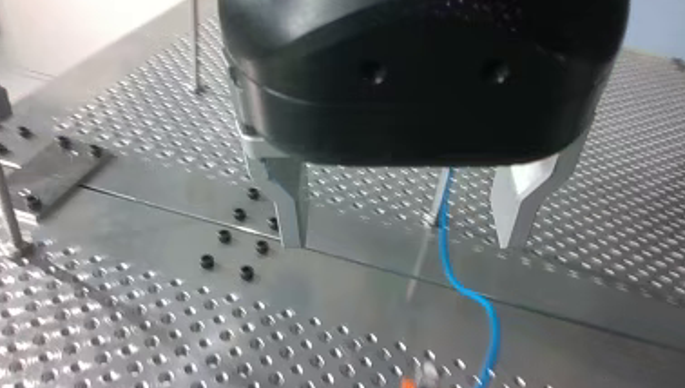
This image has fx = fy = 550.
Pixel (638, 265) or pixel (486, 350): which one is farther away from the camera?
pixel (638, 265)
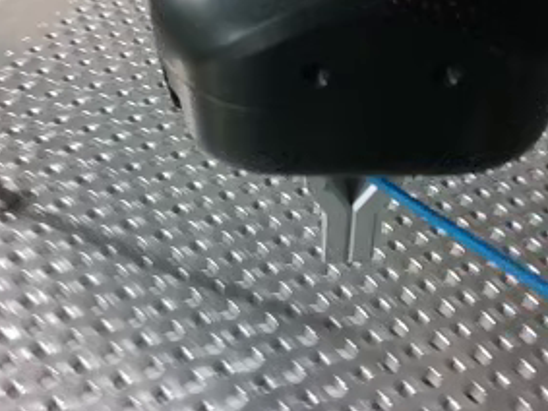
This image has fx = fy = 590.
Pixel (84, 74) or pixel (105, 379): which one is farther away from the camera?
pixel (84, 74)
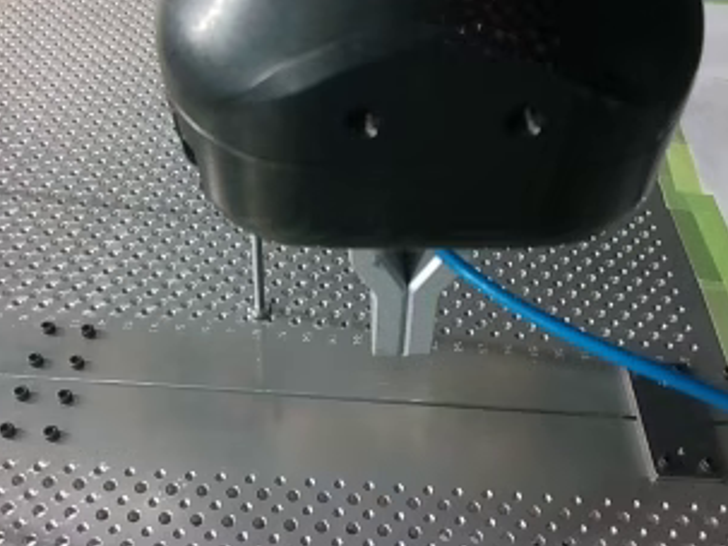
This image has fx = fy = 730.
Pixel (54, 138) or pixel (272, 280): which one is farther away from the camera?
pixel (54, 138)
